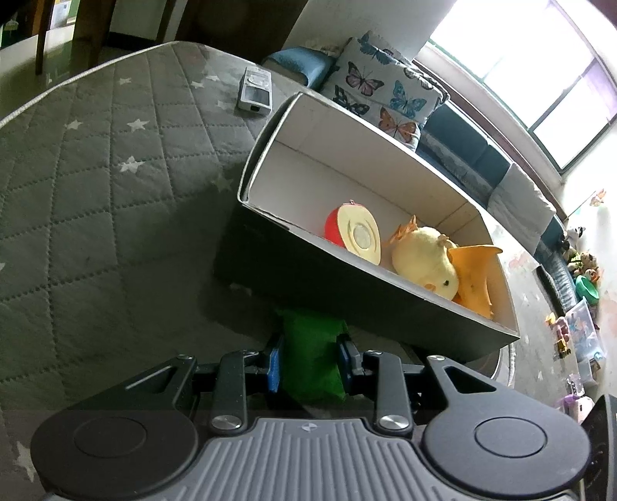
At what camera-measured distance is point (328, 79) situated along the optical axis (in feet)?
4.173

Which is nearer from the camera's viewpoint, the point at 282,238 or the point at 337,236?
the point at 282,238

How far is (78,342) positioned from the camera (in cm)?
12.2

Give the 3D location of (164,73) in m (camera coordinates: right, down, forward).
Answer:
(-0.214, -0.288, 0.305)

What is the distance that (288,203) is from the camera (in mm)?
251

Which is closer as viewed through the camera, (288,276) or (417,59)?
(288,276)

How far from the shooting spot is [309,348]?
5.94 inches

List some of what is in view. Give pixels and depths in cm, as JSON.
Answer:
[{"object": "green pouch", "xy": [312, 358], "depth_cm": 14.8}, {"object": "halved toy apple", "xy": [357, 235], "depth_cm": 22.5}, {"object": "yellow plush chick", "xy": [424, 262], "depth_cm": 23.6}, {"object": "box", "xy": [385, 308], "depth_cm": 18.5}, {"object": "star-quilted mattress", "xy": [96, 174], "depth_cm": 18.0}]

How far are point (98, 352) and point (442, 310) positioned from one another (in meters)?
0.217

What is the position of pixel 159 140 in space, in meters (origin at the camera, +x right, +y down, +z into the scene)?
(-0.148, -0.126, 0.231)

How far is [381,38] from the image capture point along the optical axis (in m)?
1.198

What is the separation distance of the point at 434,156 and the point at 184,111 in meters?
1.745

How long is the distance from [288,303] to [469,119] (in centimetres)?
205.0

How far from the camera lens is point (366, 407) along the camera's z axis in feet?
0.590

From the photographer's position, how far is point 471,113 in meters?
1.718

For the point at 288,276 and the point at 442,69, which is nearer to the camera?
the point at 288,276

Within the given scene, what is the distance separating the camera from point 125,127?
0.220 metres

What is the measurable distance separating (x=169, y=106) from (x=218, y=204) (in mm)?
170
